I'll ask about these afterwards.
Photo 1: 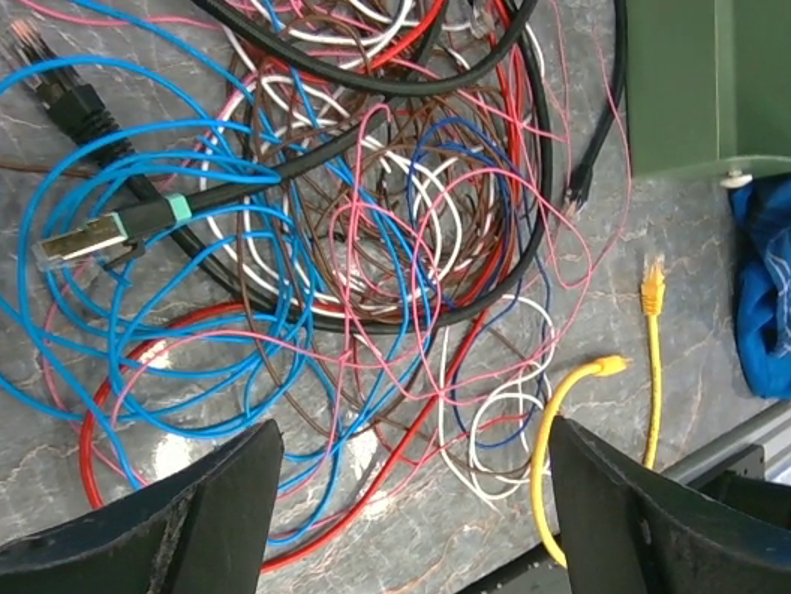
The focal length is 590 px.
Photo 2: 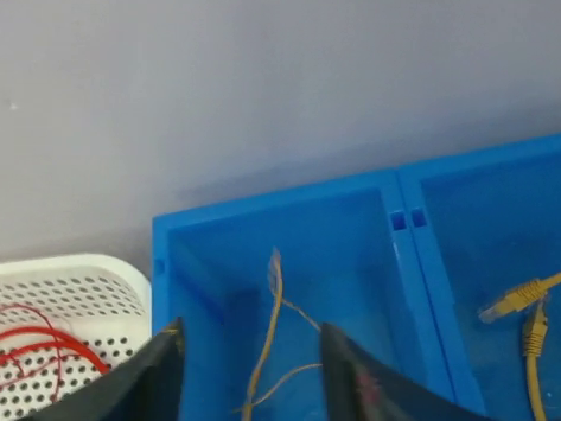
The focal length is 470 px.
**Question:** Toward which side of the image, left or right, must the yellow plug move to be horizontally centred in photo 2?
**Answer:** left

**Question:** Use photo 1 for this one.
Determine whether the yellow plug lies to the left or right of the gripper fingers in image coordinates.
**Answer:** right

